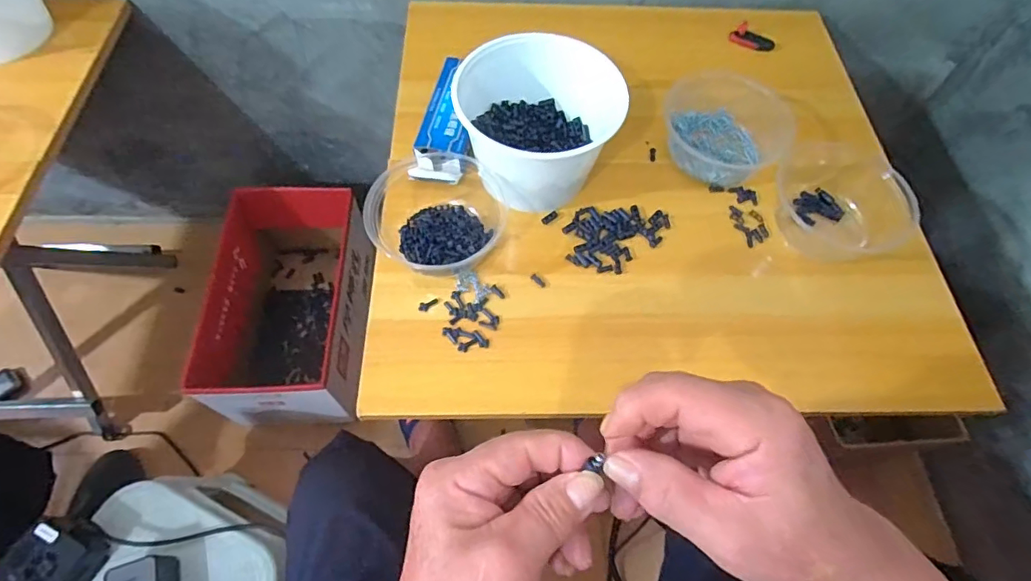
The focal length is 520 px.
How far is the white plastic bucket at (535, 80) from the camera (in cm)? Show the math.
Endpoints: (539, 33), (539, 212)
Real size ≈ 18.7 cm
Size in the image = 212 - 33 = 179 px
Distance = focal length · real size / size in the image = 520 · 18.7 / 179 = 54.3 cm
